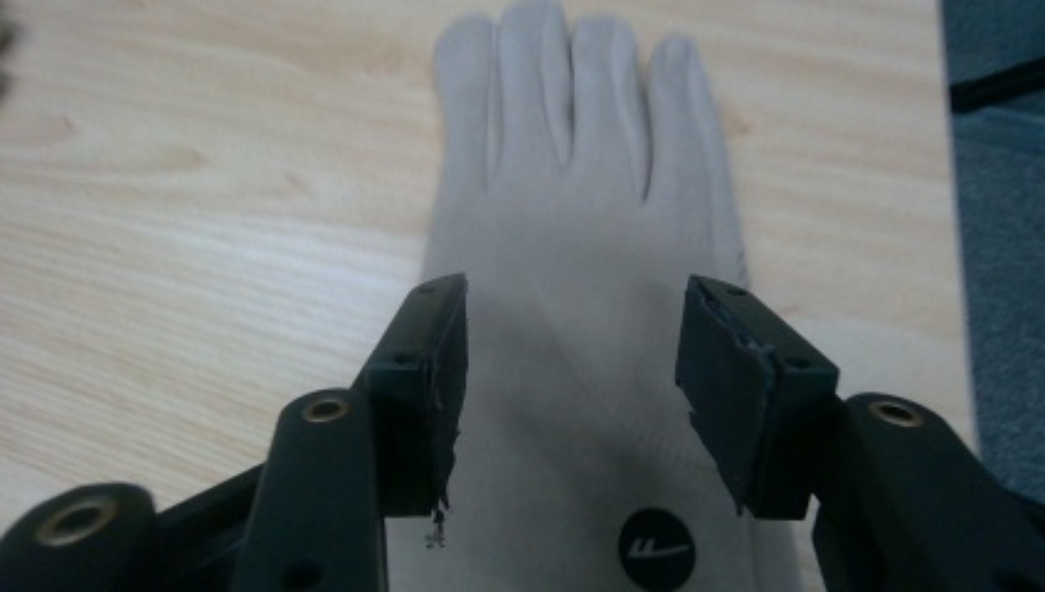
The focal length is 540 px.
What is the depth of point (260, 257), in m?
0.152
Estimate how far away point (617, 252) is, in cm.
13.9
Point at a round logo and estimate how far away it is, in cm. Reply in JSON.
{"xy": [654, 543], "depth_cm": 9.5}
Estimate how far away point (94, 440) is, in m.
0.128
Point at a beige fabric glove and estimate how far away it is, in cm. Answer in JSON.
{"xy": [585, 213], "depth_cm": 14.9}
